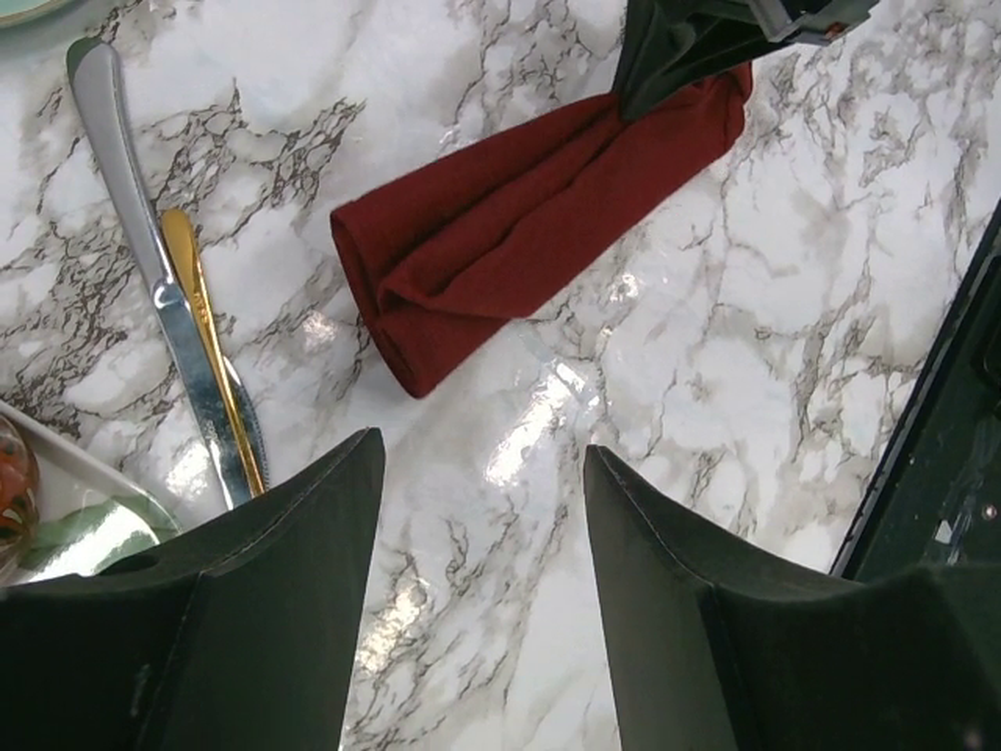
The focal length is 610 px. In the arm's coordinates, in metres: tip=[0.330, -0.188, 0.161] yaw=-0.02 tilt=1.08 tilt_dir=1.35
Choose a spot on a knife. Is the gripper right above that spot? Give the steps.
Knife: at (91, 61)
Going straight down, the gripper lands at: (383, 474)
Offset right in the picture ≈ -0.130 m
Offset up in the picture ≈ 0.171 m
Picture right, in the arm's axes = (cos(yaw), sin(yaw)) = (cos(-0.02), sin(-0.02)) = (1.000, -0.020)
Picture up, in the arm's axes = (-sin(yaw), cos(yaw)) = (0.020, 1.000)
Move = offset right · picture right + offset up · picture up = -0.130 · (1.000, -0.020) + 0.171 · (0.020, 1.000) = (-0.127, 0.174) m
Target = tip + move = (0.330, -0.188) + (-0.127, 0.174) = (0.203, -0.014) m
Length of the move = √((-0.127)² + 0.174²) = 0.215 m
Lined up (within 0.02 m)? 0.215 ≥ 0.02, so no
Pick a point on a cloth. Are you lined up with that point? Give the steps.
Cloth: at (457, 249)
Going straight down, the gripper lands at: (383, 474)
Offset right in the picture ≈ 0.019 m
Offset up in the picture ≈ 0.091 m
Picture right, in the arm's axes = (cos(yaw), sin(yaw)) = (cos(-0.02), sin(-0.02)) = (1.000, -0.020)
Picture up, in the arm's axes = (-sin(yaw), cos(yaw)) = (0.020, 1.000)
Move = offset right · picture right + offset up · picture up = 0.019 · (1.000, -0.020) + 0.091 · (0.020, 1.000) = (0.021, 0.091) m
Target = tip + move = (0.330, -0.188) + (0.021, 0.091) = (0.351, -0.097) m
Length of the move = √(0.021² + 0.091²) = 0.093 m
Lined up (within 0.02 m)? 0.093 ≥ 0.02, so no
